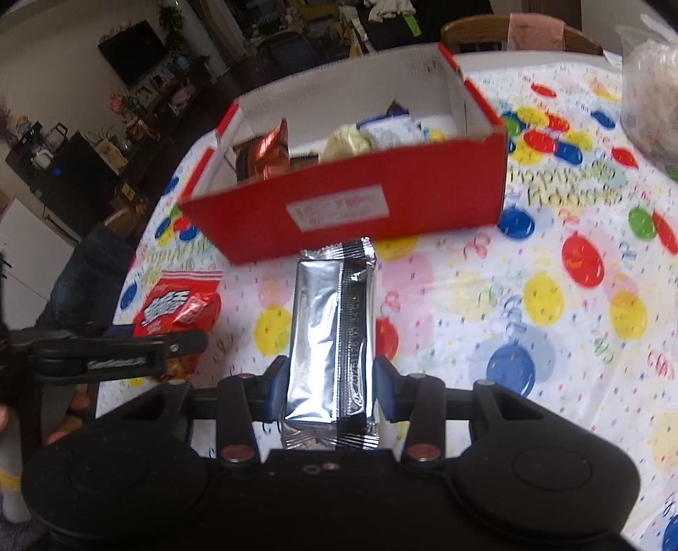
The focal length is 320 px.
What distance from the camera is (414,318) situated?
0.246m

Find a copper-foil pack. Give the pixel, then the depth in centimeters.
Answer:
(265, 155), 29.7 centimeters

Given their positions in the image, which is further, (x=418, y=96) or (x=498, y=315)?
(x=418, y=96)

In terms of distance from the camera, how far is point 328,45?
9.085 ft

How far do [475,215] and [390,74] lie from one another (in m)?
0.222

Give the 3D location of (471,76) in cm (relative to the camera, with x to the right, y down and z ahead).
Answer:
(23.0, -35.1, 39.9)

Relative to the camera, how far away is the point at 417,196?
0.774 ft

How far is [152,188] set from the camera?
2.263 metres

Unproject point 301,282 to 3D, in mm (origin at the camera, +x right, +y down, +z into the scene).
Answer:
(-16, -3, 165)

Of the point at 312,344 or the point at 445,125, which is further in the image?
the point at 445,125

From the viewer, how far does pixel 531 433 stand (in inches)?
2.18

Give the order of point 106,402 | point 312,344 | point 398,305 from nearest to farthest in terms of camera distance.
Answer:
point 312,344 → point 398,305 → point 106,402

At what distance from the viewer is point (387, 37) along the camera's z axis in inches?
54.00

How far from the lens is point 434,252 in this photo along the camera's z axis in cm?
26.8

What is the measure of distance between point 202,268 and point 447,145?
12.00 inches

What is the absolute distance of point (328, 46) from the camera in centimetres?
275.0

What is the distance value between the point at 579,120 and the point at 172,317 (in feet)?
1.731

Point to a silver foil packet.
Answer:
(333, 335)

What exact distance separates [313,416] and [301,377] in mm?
19

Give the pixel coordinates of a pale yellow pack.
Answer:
(345, 142)
